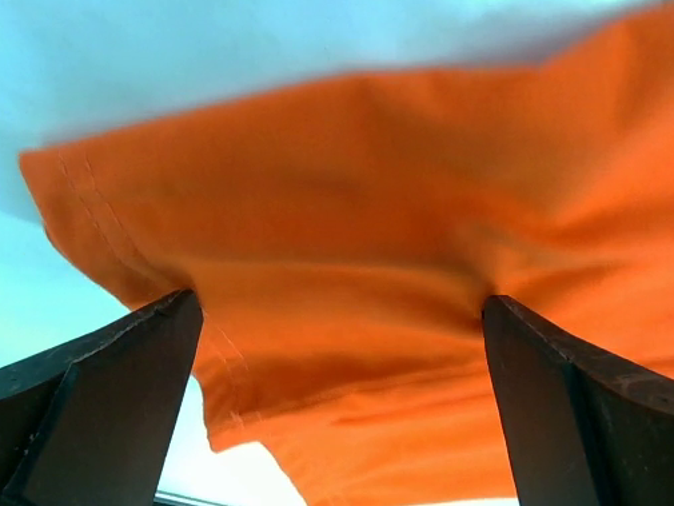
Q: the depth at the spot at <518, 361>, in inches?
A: 4.6in.
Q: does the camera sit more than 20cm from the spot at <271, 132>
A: No.
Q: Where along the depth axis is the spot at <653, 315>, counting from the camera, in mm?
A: 146mm.
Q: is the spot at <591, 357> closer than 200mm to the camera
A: Yes.
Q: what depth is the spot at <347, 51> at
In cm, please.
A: 10.7cm.
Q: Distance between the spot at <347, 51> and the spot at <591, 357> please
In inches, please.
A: 3.0in.
